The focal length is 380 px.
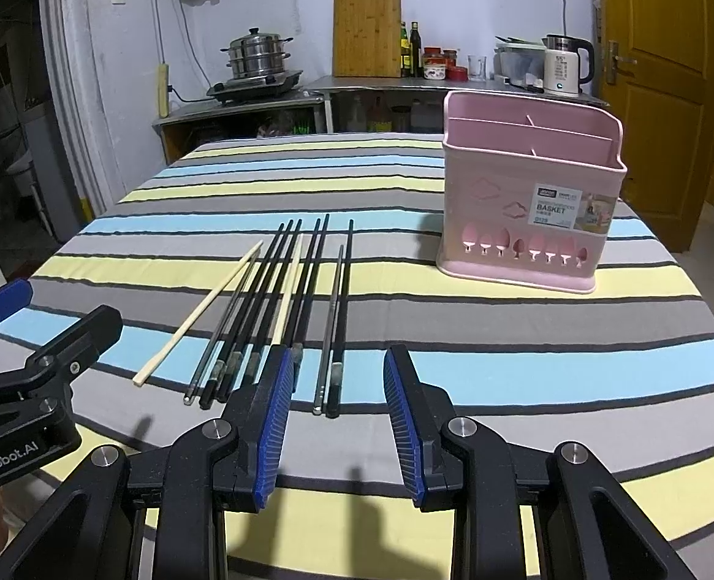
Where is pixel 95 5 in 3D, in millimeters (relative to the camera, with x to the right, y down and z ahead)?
(-937, -1018, 817)

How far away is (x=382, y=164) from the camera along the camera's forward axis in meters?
0.551

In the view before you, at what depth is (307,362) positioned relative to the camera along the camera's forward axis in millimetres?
248

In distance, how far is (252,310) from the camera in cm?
29.3

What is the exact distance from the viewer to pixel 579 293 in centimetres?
28.5

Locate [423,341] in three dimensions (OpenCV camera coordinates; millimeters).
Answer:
(46, 36, 258)

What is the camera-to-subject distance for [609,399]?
199 millimetres

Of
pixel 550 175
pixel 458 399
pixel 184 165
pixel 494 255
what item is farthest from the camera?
pixel 184 165

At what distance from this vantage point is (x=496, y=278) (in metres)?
0.304

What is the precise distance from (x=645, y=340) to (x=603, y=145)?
0.527 ft

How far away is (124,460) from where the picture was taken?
65mm

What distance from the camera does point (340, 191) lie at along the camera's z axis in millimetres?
473

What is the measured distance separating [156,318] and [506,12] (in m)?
1.859

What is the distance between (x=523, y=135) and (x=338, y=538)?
305 millimetres

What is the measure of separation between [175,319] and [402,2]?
1.733 meters

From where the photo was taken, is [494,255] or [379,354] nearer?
[379,354]

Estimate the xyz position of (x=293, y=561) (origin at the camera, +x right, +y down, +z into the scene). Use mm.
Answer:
(-28, 129, 143)

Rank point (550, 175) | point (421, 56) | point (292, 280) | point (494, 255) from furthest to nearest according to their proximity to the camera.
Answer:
point (421, 56) → point (292, 280) → point (494, 255) → point (550, 175)

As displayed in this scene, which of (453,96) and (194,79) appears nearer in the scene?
(453,96)

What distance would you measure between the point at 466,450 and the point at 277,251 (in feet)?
1.030

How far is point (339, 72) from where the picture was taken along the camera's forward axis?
1.555m

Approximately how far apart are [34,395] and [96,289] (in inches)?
11.18
